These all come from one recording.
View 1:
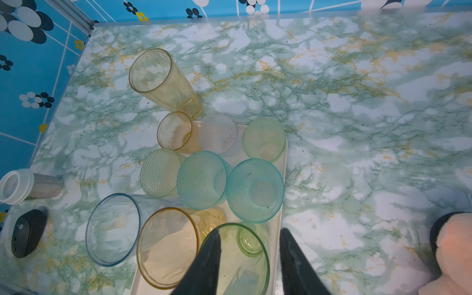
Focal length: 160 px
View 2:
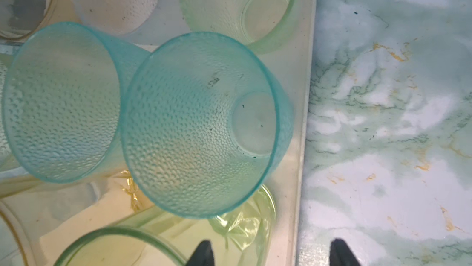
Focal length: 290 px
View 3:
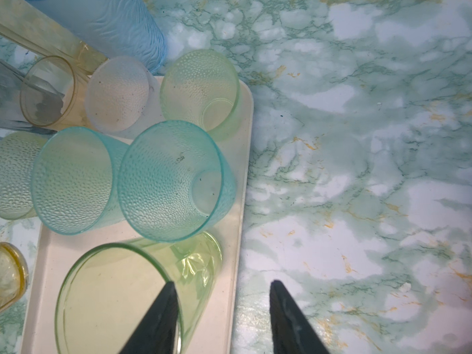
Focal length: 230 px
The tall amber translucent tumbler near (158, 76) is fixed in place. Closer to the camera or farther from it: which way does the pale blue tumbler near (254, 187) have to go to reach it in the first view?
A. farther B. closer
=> A. farther
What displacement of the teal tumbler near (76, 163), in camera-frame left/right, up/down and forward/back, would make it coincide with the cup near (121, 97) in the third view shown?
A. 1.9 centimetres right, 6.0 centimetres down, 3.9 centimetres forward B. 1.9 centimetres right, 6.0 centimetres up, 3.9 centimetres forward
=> B. 1.9 centimetres right, 6.0 centimetres up, 3.9 centimetres forward
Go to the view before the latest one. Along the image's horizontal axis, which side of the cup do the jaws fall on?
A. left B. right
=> B. right
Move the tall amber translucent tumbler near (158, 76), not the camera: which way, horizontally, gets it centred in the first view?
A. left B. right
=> B. right
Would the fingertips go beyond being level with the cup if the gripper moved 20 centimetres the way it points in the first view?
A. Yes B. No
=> A. Yes
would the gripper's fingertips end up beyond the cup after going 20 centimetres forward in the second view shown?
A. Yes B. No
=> A. Yes
